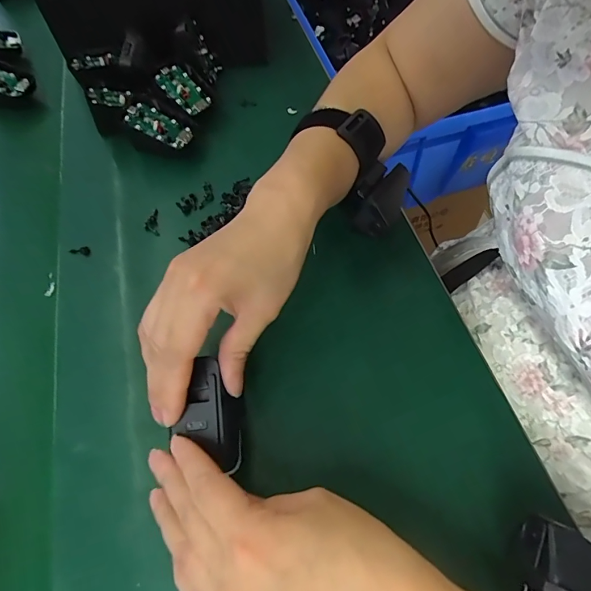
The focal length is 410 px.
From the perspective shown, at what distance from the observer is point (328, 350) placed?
1.079 feet

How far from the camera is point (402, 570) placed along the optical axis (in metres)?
0.164

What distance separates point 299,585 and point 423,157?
0.473 metres

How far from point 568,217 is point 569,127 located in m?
0.046

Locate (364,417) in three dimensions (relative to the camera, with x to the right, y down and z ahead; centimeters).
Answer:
(5.3, 9.4, 31.8)

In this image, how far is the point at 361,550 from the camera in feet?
0.547

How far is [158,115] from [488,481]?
416 millimetres

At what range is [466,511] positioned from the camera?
0.906 feet

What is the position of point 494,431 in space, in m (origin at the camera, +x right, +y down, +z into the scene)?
(0.141, 0.096, 0.294)

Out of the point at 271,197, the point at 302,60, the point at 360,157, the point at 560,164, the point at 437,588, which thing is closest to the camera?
the point at 437,588

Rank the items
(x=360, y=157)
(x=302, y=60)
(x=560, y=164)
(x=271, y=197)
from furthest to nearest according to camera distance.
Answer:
1. (x=302, y=60)
2. (x=360, y=157)
3. (x=271, y=197)
4. (x=560, y=164)

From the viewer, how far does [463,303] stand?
0.357 m

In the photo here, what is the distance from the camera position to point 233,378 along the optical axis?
0.835 feet

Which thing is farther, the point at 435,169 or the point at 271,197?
the point at 435,169

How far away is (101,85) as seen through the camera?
0.410 metres

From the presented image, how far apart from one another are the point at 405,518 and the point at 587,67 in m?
0.283

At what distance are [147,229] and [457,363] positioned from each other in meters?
0.280

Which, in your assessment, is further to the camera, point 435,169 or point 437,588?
point 435,169

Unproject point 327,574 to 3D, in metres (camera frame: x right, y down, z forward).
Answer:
(0.012, 0.109, 0.161)

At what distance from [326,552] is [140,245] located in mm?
280

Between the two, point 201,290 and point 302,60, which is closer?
point 201,290

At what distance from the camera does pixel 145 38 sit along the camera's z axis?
1.318ft

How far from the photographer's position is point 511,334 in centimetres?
30.4
